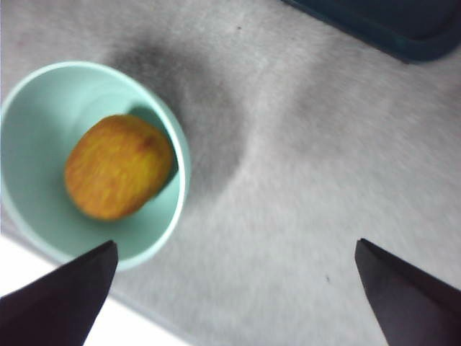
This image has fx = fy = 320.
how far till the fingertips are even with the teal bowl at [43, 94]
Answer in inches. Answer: Roughly 3.7in.
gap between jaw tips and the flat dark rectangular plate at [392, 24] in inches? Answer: Roughly 6.3in.
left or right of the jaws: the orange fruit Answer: Left.
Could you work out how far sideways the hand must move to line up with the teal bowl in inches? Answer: Left 4.5in.
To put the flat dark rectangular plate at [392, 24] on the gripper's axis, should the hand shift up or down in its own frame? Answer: Up.
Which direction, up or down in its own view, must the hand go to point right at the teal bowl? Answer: Up.
